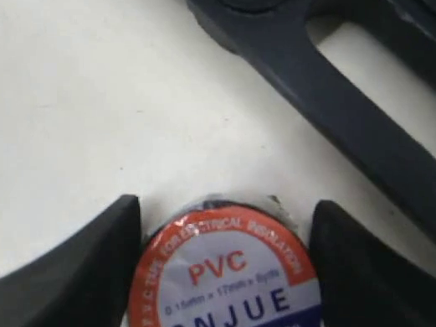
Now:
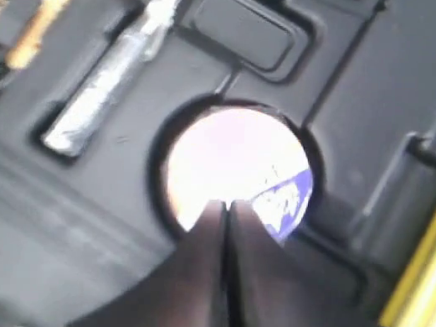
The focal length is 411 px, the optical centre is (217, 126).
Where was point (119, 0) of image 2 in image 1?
out of view
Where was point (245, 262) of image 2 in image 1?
on the gripper
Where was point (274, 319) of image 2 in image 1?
on the gripper
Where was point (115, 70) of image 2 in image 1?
out of view
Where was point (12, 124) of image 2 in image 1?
out of view
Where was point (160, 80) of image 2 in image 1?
out of view
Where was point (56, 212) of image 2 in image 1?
out of view
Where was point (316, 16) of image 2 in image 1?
out of view
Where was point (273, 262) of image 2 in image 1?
on the gripper
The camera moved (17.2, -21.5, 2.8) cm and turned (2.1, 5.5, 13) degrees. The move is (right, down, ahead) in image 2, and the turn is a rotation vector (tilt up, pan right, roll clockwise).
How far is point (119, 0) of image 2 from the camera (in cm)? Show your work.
In image 1: out of view, so can't triangulate
Estimated depth ≈ 14.8 cm
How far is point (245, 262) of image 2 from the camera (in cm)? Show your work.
In image 1: it moves with the camera, so can't triangulate
Estimated depth ≈ 8.1 cm
